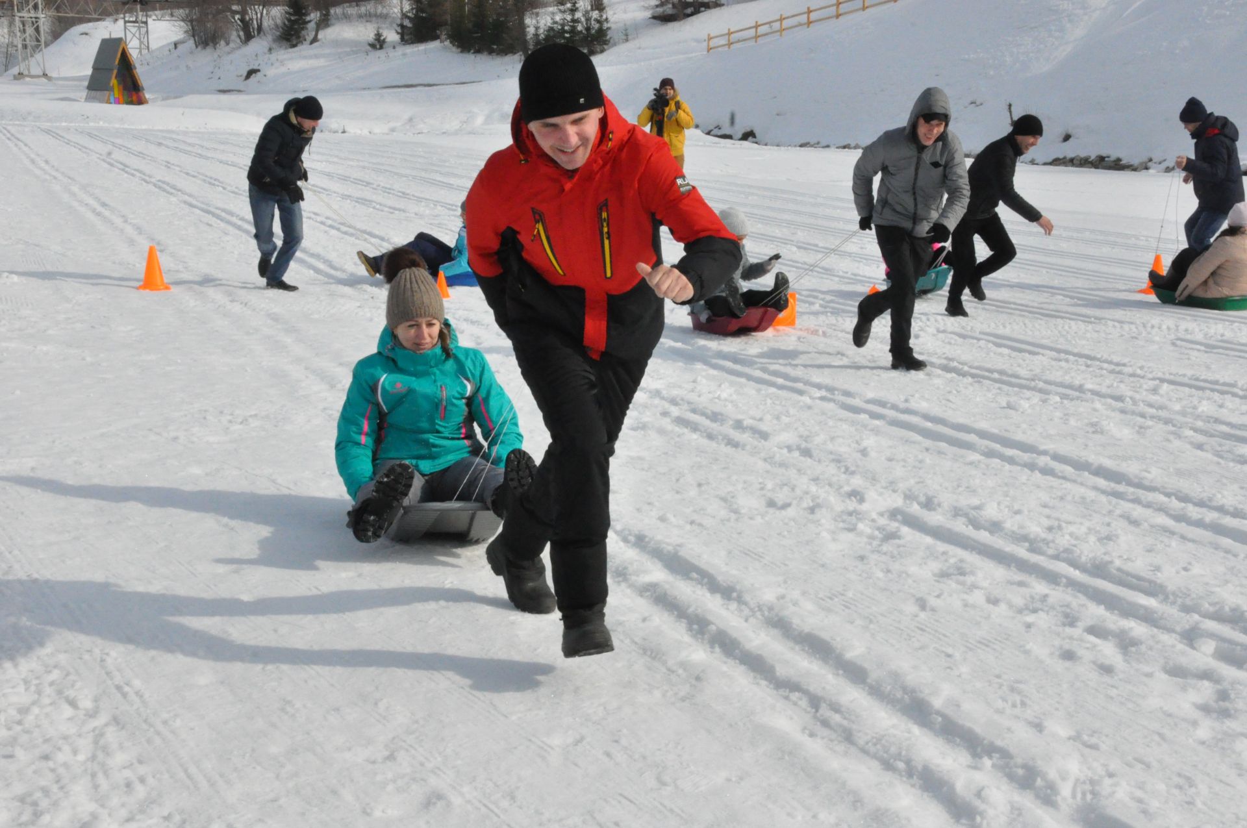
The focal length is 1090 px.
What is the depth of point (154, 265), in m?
8.570
